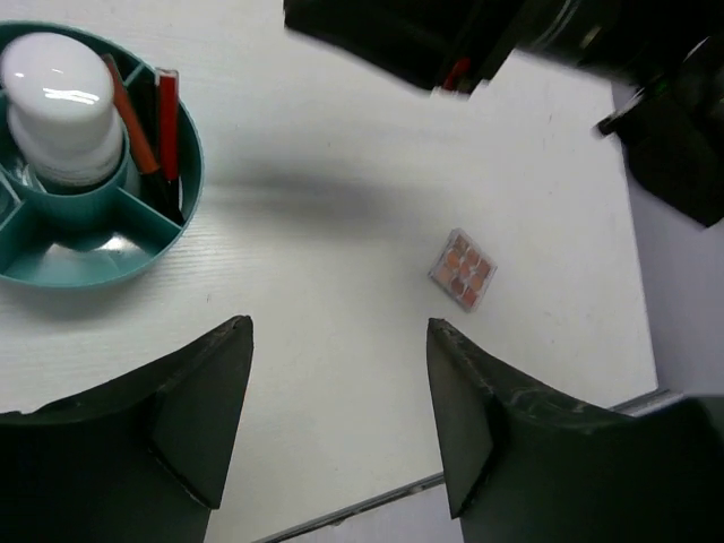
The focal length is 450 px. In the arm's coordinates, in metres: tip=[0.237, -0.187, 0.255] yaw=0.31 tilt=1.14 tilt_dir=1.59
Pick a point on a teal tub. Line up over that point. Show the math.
Teal tub: pixel (190, 170)
Spot straight below the gripper: (189, 340)
Gap right in the image ~ -0.023 m
Gap up in the image ~ 0.108 m
Image right, in the arm's axes = (cos(yaw), sin(yaw)) = (cos(0.31), sin(0.31)) = (0.952, 0.305)
Image up, in the arm's axes = (-sin(yaw), cos(yaw)) = (-0.305, 0.952)
Move = gap right * image right + gap up * image up = -0.023 * (0.952, 0.305) + 0.108 * (-0.305, 0.952) = (-0.055, 0.096) m
Goal = tip + move = (0.237, -0.187) + (-0.055, 0.096) = (0.182, -0.091) m
Length of the move = sqrt((-0.055)**2 + 0.096**2) = 0.111 m
Lined up before moving (within 0.02 m)? 0.111 >= 0.02, so no
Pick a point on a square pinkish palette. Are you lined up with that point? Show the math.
Square pinkish palette: pixel (462, 269)
Spot straight below the gripper: (189, 340)
Gap right in the image ~ 0.282 m
Gap up in the image ~ 0.083 m
Image right, in the arm's axes = (cos(yaw), sin(yaw)) = (cos(0.31), sin(0.31)) = (0.952, 0.305)
Image up, in the arm's axes = (-sin(yaw), cos(yaw)) = (-0.305, 0.952)
Move = gap right * image right + gap up * image up = 0.282 * (0.952, 0.305) + 0.083 * (-0.305, 0.952) = (0.243, 0.165) m
Goal = tip + move = (0.237, -0.187) + (0.243, 0.165) = (0.480, -0.022) m
Length of the move = sqrt(0.243**2 + 0.165**2) = 0.294 m
Lined up (within 0.02 m)? 0.294 >= 0.02, so no
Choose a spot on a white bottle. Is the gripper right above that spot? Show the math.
White bottle: pixel (62, 101)
Spot straight below the gripper: (189, 340)
Gap right in the image ~ -0.089 m
Gap up in the image ~ 0.083 m
Image right, in the arm's axes = (cos(yaw), sin(yaw)) = (cos(0.31), sin(0.31)) = (0.952, 0.305)
Image up, in the arm's axes = (-sin(yaw), cos(yaw)) = (-0.305, 0.952)
Move = gap right * image right + gap up * image up = -0.089 * (0.952, 0.305) + 0.083 * (-0.305, 0.952) = (-0.110, 0.052) m
Goal = tip + move = (0.237, -0.187) + (-0.110, 0.052) = (0.127, -0.135) m
Length of the move = sqrt((-0.110)**2 + 0.052**2) = 0.122 m
Lined up (within 0.02 m)? 0.122 >= 0.02, so no
